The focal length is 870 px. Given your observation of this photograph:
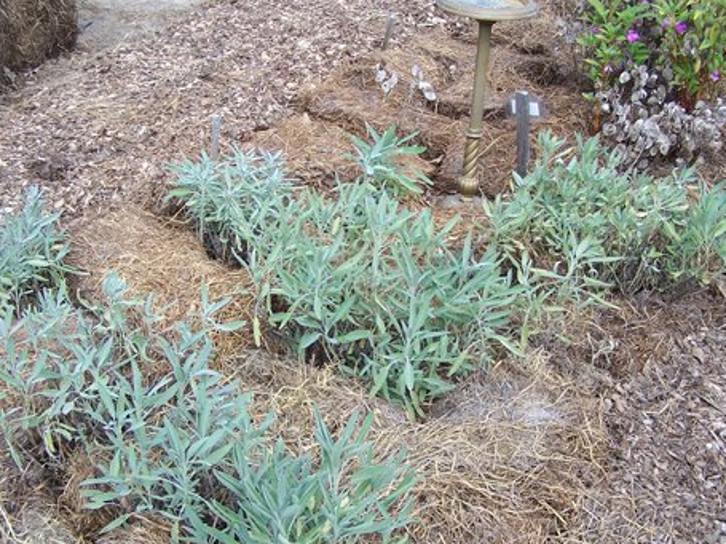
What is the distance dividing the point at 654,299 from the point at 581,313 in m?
0.34

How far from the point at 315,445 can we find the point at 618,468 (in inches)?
32.3

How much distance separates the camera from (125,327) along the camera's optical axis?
7.18ft

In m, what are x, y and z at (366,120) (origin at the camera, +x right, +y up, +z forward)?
(0.01, 0.60, 3.46)

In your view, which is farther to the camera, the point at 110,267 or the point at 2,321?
the point at 110,267

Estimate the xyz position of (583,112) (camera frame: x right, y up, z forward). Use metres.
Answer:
(0.93, 0.67, 3.72)

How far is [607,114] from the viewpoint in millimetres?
3635

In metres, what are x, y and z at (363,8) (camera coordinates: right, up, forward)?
(0.00, 1.33, 4.46)

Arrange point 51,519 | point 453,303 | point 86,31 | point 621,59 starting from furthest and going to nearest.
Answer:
point 86,31 → point 621,59 → point 453,303 → point 51,519

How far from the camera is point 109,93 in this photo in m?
3.74

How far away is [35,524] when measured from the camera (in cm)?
193

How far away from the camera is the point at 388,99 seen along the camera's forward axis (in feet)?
12.0

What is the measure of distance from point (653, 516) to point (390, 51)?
96.3 inches

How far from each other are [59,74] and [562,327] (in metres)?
3.15

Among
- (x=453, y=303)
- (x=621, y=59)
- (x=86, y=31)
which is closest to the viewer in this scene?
(x=453, y=303)

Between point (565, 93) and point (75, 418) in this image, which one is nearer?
point (75, 418)

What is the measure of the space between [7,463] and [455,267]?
1250mm

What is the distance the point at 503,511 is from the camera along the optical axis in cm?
205

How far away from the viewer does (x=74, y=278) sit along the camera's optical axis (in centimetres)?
260

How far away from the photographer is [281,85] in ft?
12.3

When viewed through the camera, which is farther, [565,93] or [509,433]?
[565,93]

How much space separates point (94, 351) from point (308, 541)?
0.72 m

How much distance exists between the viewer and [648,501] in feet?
7.18
